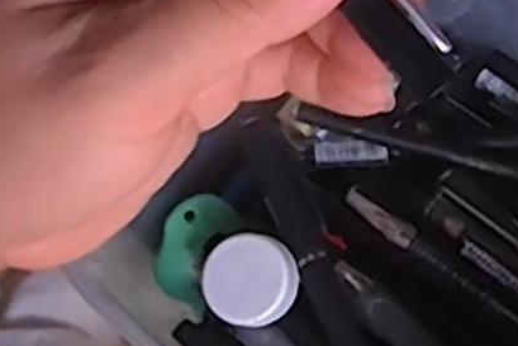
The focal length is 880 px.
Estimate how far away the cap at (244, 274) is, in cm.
28.8
